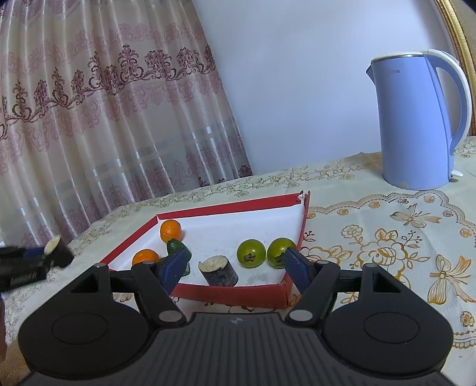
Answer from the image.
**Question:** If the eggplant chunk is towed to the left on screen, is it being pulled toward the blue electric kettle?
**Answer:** No.

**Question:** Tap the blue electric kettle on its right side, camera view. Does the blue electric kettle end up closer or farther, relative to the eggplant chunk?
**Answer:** Closer.

